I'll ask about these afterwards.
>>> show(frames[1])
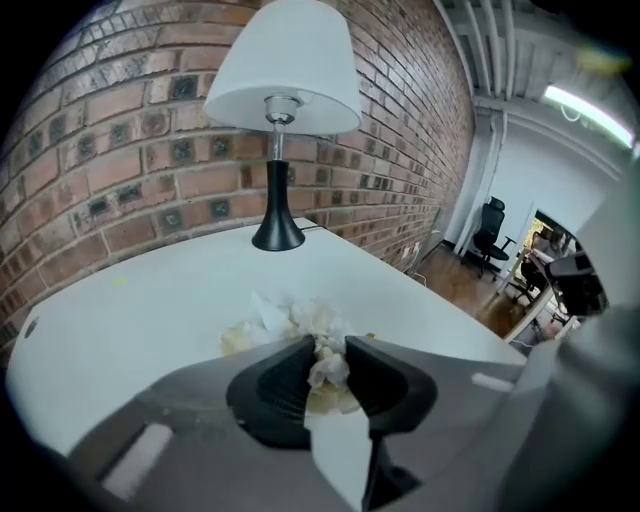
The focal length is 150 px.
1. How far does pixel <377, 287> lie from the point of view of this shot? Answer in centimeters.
18.8
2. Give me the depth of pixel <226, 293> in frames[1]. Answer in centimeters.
15.3
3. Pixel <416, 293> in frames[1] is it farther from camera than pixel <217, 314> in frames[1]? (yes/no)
yes
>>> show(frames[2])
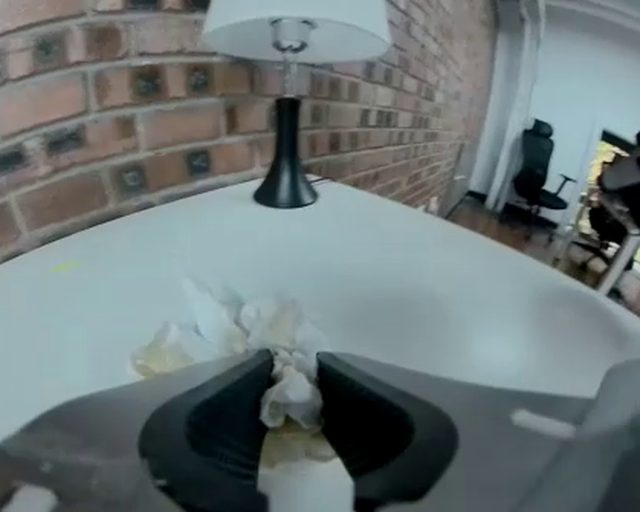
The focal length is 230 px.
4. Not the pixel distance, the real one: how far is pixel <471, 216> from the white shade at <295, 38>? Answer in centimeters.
267.9
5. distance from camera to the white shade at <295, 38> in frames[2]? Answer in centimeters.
18.3
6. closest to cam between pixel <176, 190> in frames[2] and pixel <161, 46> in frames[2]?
pixel <161, 46> in frames[2]
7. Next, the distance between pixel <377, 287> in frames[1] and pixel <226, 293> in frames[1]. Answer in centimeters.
18.4
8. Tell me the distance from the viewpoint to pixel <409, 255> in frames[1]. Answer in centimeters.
127.7
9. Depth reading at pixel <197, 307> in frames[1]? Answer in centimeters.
13.0
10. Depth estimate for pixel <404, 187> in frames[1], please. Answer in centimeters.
67.2
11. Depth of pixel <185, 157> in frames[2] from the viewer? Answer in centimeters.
27.8
